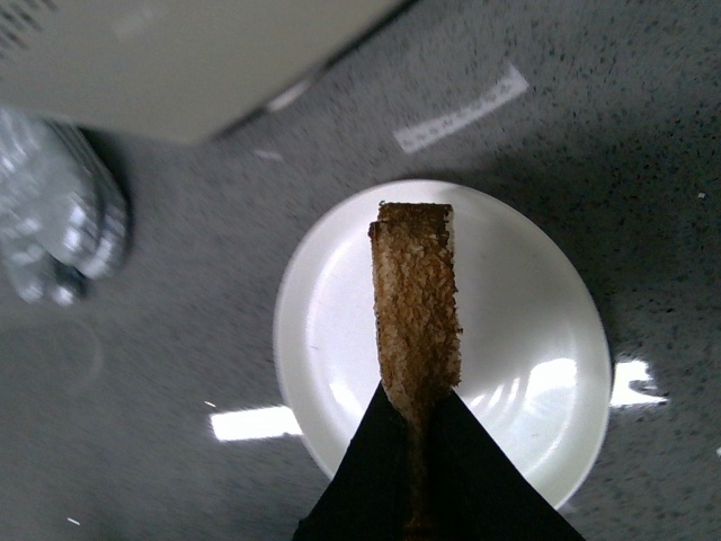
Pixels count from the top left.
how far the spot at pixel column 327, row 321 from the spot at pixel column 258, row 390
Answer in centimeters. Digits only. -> 9
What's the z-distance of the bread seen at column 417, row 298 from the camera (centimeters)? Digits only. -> 8
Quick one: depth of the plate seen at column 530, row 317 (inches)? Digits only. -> 8
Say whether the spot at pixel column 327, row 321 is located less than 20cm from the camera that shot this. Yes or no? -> No
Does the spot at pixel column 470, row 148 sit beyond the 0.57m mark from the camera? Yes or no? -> No
